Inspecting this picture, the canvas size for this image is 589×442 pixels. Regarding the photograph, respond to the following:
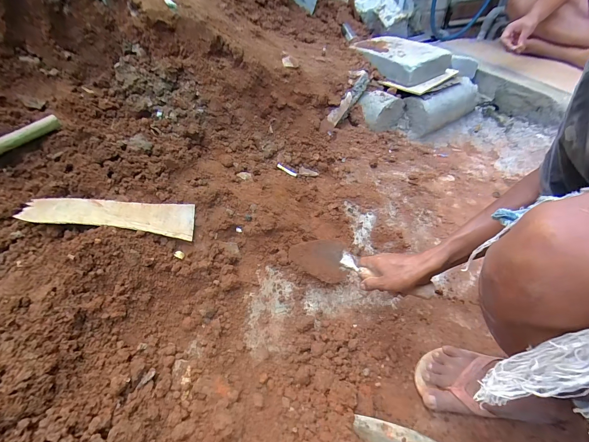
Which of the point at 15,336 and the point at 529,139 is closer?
the point at 15,336

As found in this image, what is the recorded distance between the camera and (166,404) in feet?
1.48

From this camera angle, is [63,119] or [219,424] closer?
[219,424]

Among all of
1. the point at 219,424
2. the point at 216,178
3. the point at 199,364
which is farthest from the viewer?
the point at 216,178

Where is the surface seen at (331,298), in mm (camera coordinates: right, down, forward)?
(82, 169, 601)

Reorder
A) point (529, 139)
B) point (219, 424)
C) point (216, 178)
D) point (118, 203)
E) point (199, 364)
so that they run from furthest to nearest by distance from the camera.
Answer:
point (529, 139)
point (216, 178)
point (118, 203)
point (199, 364)
point (219, 424)

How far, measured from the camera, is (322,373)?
46.6 cm

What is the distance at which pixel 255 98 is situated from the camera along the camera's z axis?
34.50 inches

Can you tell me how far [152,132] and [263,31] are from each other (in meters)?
0.56

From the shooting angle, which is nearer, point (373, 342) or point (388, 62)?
point (373, 342)

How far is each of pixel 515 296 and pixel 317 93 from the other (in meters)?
0.85

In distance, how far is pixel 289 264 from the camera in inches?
25.51

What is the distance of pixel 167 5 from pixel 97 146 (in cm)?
47.3

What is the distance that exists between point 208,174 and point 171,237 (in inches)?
8.97

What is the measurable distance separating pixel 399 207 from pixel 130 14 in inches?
37.92

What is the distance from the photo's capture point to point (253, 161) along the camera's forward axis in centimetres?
84.7

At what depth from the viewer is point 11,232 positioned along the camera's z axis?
1.851 feet

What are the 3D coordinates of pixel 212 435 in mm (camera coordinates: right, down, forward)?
(-124, 329, 422)

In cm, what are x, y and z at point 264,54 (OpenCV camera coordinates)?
(-9.3, -52.7, 88.1)

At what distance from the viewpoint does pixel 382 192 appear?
2.688 feet

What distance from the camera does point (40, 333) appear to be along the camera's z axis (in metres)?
0.44

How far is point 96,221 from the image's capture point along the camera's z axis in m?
0.58

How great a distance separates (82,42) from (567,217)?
1186mm
